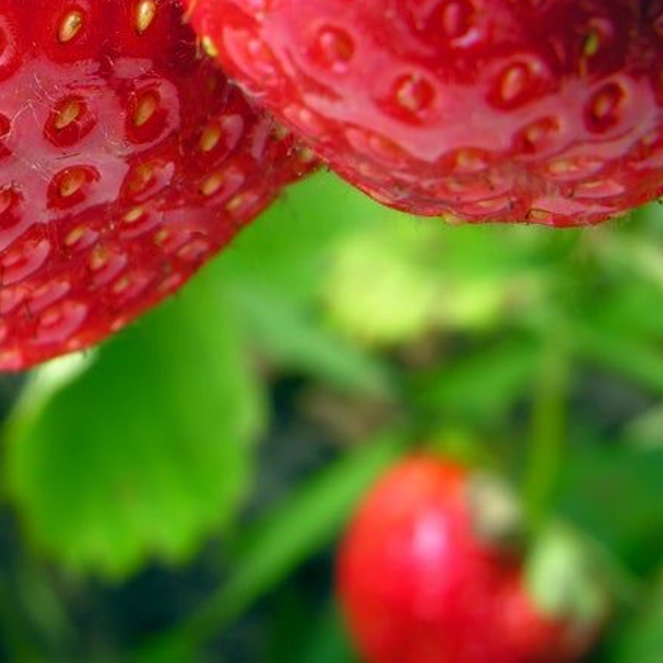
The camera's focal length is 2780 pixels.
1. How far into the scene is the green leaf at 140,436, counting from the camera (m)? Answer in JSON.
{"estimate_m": 0.253}
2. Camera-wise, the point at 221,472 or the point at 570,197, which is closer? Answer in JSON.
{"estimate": "point at 570,197"}
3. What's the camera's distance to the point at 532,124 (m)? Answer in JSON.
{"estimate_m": 0.138}
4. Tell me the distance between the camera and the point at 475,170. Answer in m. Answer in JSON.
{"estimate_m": 0.140}
